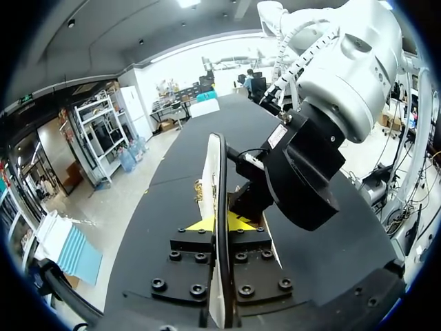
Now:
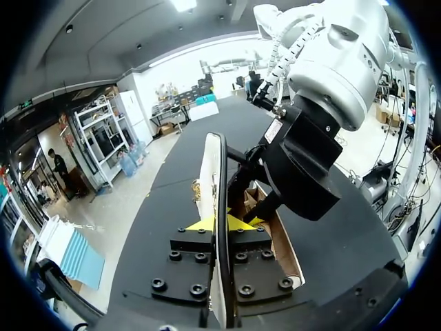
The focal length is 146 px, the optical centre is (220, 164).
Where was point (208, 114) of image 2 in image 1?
[209, 111]
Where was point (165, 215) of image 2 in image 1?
[164, 212]
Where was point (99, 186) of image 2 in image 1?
[98, 181]
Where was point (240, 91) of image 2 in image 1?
[241, 89]
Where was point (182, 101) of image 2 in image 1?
[183, 97]
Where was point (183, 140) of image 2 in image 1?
[183, 137]
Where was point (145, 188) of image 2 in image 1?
[144, 184]
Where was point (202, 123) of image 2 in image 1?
[203, 120]
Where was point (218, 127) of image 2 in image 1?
[219, 125]
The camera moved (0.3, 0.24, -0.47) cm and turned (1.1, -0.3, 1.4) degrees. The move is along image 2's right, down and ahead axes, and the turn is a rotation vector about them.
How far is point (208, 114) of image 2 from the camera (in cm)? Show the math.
Same point in image 1: (209, 111)
Lens distortion: small
With the camera's turn undone = (209, 111) rotated by (-1.1, 0.3, -1.4) degrees = (209, 114)
Parallax in x = 209 − 208 = 1 px, too small to triangulate
Depth ≈ 152.3 cm
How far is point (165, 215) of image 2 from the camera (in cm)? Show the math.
Same point in image 1: (164, 212)
Lens distortion: too large to triangulate
Depth ≈ 41.6 cm
